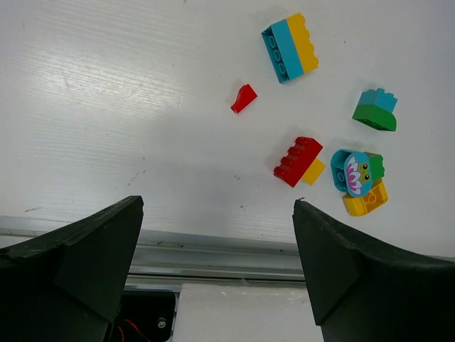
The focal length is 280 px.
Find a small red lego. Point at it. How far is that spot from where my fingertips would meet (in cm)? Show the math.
Where the fingertips would meet: pixel (216, 204), depth: about 14.9 cm
Small red lego: pixel (247, 95), depth: about 32.9 cm
Ahead = object depth - fingertip depth = 32.9 - 14.9 = 18.0 cm
Right of the fingertips: about 2.9 cm
Down from the fingertips: about -10.8 cm
Distance = sqrt(ahead^2 + right^2 + down^2) = sqrt(18.0^2 + 2.9^2 + (-10.8)^2) = 21.2 cm
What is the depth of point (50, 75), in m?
0.293
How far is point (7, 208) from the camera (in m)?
0.309
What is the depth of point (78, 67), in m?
0.297
